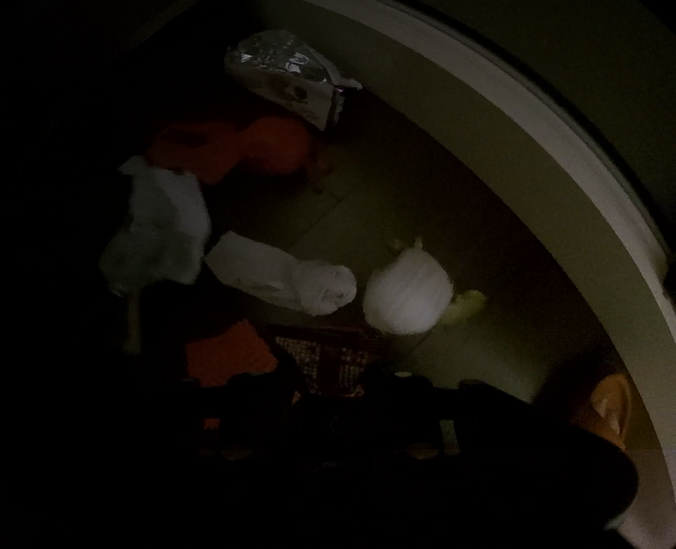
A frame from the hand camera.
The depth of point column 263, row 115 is 11.4 inches.
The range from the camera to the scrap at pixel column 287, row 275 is 11.0 inches.
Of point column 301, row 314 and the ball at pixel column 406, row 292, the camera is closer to the ball at pixel column 406, row 292.
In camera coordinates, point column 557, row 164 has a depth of 6.8 inches.
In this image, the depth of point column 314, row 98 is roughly 9.8 inches.
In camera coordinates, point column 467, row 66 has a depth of 7.2 inches.
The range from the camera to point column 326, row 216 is 10.9 inches.
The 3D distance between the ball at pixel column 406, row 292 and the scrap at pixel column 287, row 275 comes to 4.1 inches.
